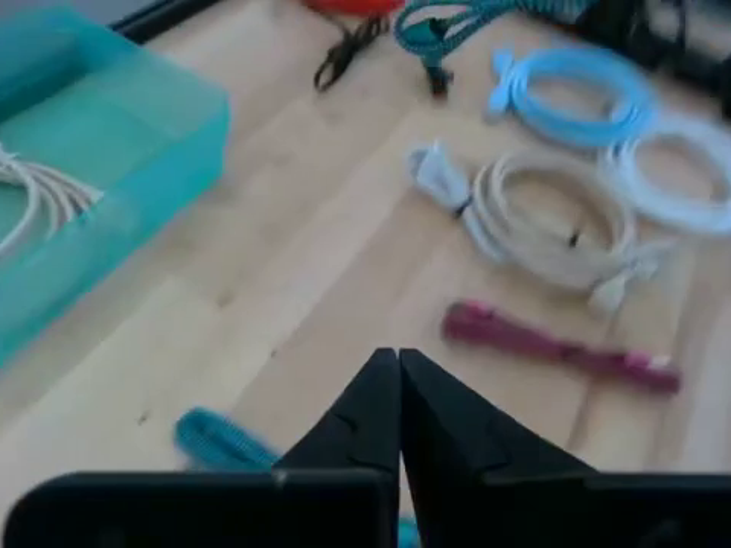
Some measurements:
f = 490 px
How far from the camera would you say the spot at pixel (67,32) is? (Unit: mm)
393 mm
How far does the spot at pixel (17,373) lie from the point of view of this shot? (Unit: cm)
28.6 cm
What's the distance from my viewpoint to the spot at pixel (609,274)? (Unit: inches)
15.7 in
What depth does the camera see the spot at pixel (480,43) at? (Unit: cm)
57.3 cm
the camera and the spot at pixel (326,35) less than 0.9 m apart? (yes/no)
Yes
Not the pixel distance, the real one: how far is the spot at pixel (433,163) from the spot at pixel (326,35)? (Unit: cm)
23.1 cm
